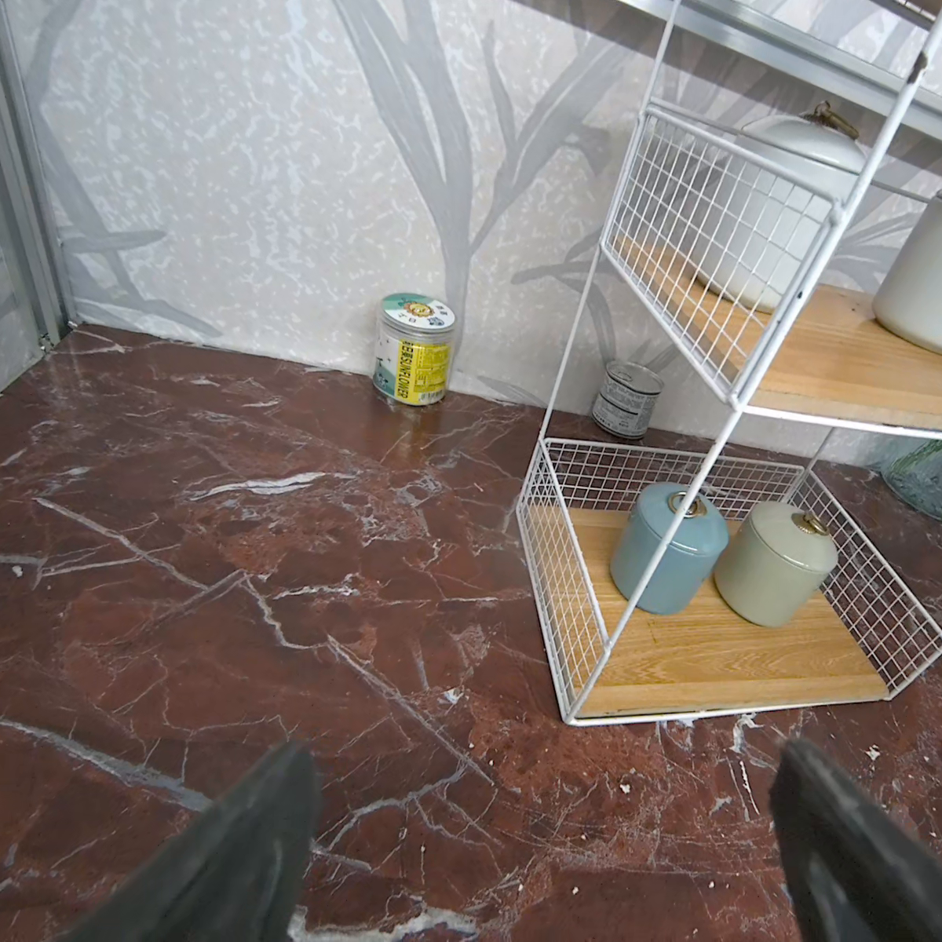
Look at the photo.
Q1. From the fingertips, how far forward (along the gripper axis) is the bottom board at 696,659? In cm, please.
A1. About 24.5 cm along the axis.

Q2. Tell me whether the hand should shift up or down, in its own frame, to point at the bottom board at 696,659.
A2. In the gripper's own frame, pointing straight at the bottom board at 696,659 requires the gripper to move down.

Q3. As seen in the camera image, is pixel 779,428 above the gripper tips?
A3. Yes.

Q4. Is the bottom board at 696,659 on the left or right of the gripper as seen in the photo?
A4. The answer is right.

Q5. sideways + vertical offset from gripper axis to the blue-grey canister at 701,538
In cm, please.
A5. It's 11.9 cm to the right and 13.5 cm down in the gripper's frame.

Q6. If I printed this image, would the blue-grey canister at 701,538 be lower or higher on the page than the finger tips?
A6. In the image, the blue-grey canister at 701,538 appears higher than the finger tips.

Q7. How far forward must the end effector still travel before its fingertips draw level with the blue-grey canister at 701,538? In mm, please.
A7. The blue-grey canister at 701,538 is 270 mm ahead.

